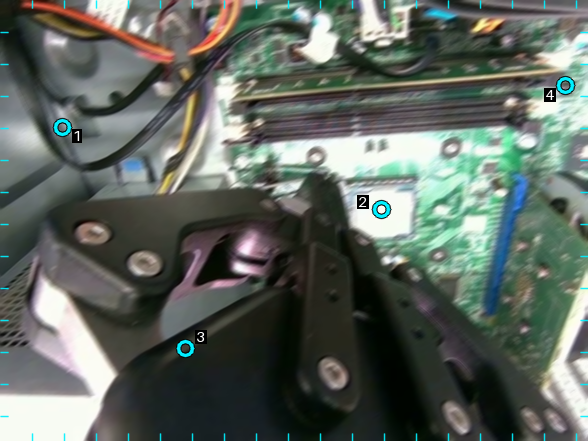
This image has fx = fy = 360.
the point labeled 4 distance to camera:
177 millimetres.
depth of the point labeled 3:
61 millimetres.
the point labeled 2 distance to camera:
220 millimetres.
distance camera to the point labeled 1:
228 millimetres.
